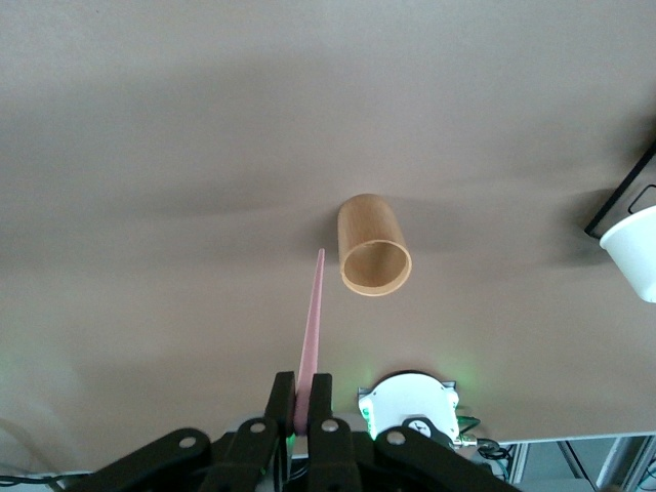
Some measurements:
Which is the closer of the two, pixel x=462, y=260 or pixel x=634, y=374?

pixel x=462, y=260

Pixel x=293, y=303 and pixel x=86, y=91: which of them is farther from the lens?

pixel x=293, y=303

Let me know whether pixel x=37, y=131 is farther from the camera than 40cm.

yes

Give the depth of pixel x=278, y=441 relative to the camera. I need it in centimeters. Digits only.

11.5

Tell me how far it is between pixel x=462, y=260 and pixel x=634, y=374. I need it in centimeters. Digits only.

44.6

Compute the depth of pixel x=637, y=194 in camera coordinates. I need it in centimeters. Digits only.

53.7

Give the 3D distance separating pixel x=86, y=91 and pixel x=637, y=194. I need it in centimeters. Digits only.

72.6

